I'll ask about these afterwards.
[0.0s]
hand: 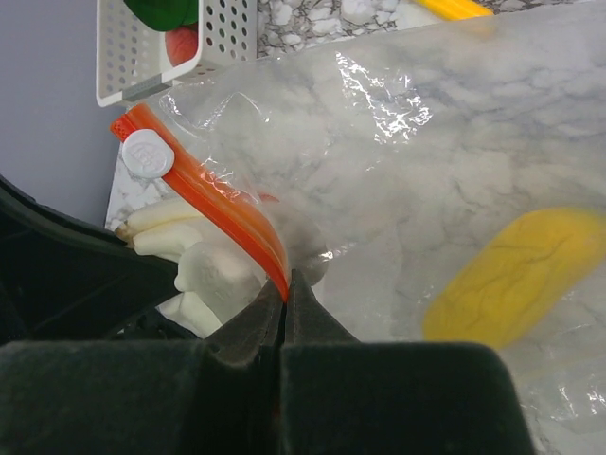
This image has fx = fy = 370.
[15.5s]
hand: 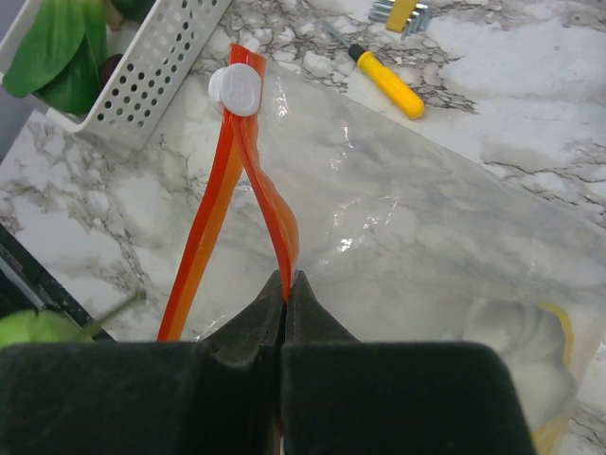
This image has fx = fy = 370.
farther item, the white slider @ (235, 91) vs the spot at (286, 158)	the spot at (286, 158)
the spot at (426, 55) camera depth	35 centimeters
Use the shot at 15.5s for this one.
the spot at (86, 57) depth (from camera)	42 centimeters
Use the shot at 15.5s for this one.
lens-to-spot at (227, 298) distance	37 centimeters
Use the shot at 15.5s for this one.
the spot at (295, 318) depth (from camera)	9 centimeters
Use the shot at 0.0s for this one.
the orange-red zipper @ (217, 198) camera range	11 centimeters
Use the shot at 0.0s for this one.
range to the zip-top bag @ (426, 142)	29 centimeters
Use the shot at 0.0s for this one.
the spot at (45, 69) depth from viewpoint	53 centimeters
